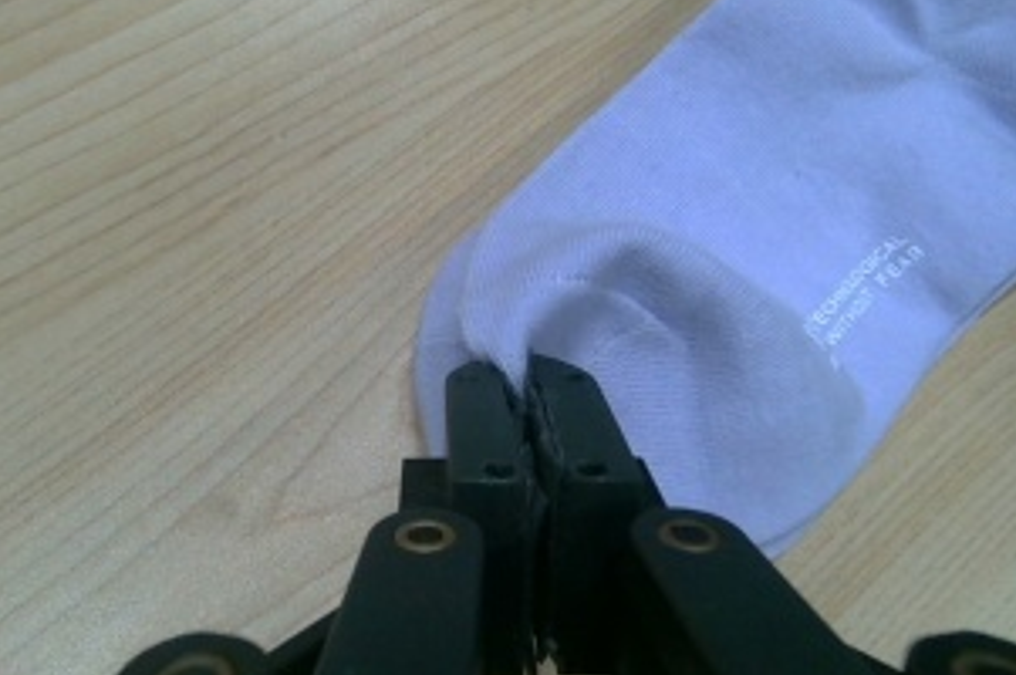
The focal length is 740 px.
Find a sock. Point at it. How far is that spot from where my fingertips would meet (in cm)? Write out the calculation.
Where the fingertips would meet: pixel (501, 427), depth: about 11.4 cm
Sock: pixel (879, 140), depth: about 15.9 cm
Ahead = object depth - fingertip depth = 15.9 - 11.4 = 4.5 cm
Right of the fingertips: about 8.7 cm
Down from the fingertips: about -6.0 cm
Straight-line distance = sqrt(ahead^2 + right^2 + down^2) = sqrt(4.5^2 + 8.7^2 + (-6.0)^2) = 11.5 cm
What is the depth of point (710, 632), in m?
0.06
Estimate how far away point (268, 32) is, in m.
0.17
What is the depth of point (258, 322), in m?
0.14
